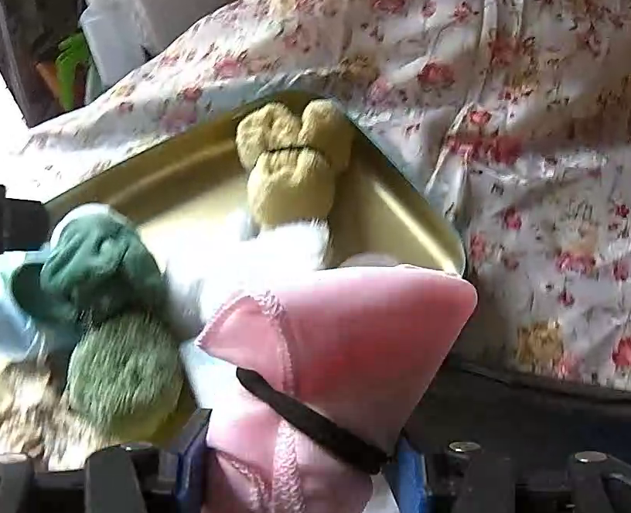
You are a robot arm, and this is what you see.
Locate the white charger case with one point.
I can't see the white charger case here.

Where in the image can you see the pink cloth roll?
310,360

